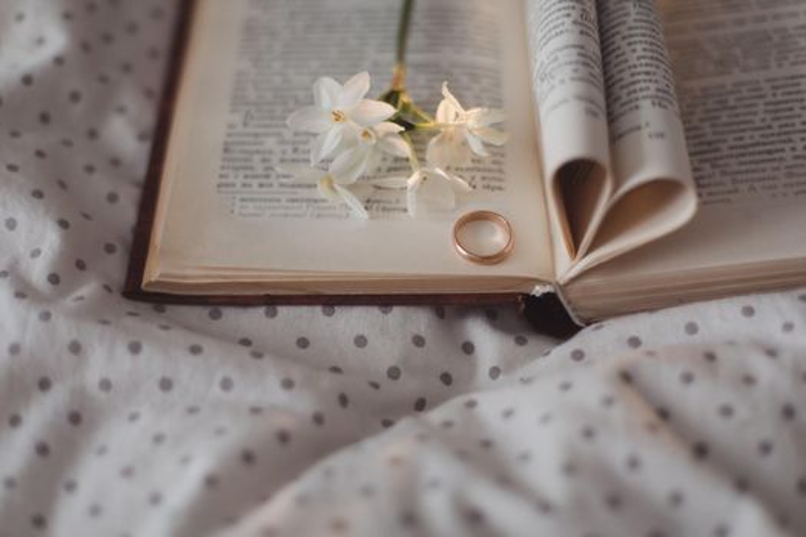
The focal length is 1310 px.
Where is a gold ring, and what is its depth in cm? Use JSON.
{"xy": [484, 218], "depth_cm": 45.7}
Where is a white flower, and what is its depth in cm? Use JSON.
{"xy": [338, 114], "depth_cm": 44.8}
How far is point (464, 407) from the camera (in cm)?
42.1
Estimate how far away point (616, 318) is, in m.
0.453
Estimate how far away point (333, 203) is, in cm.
46.3
